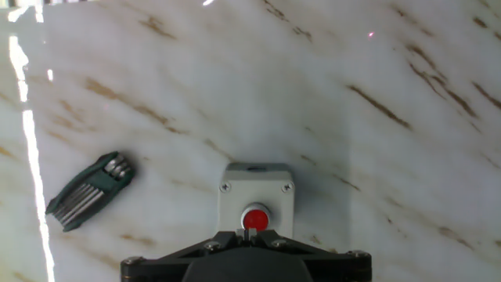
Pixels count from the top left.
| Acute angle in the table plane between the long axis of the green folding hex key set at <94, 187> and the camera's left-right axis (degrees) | 43 |
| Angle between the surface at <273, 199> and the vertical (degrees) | 86 |
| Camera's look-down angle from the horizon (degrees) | 81 |
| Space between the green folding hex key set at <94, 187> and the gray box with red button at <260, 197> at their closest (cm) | 11 |
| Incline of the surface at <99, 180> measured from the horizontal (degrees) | 4 |
